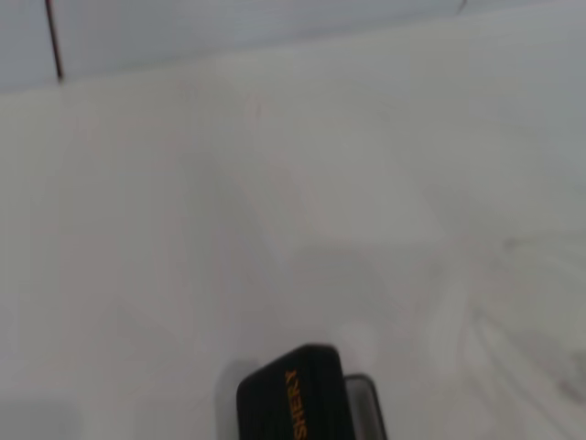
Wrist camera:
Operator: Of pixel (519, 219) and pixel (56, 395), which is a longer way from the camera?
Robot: Pixel (519, 219) is farther.
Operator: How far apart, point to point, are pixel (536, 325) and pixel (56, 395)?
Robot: They're about 12.1 inches apart.
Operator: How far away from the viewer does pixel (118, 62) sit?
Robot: I'd say 17.3 inches.
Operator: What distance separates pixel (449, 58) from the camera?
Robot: Estimated at 21.4 inches.
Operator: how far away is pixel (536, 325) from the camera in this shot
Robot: Somewhere near 15.3 inches.
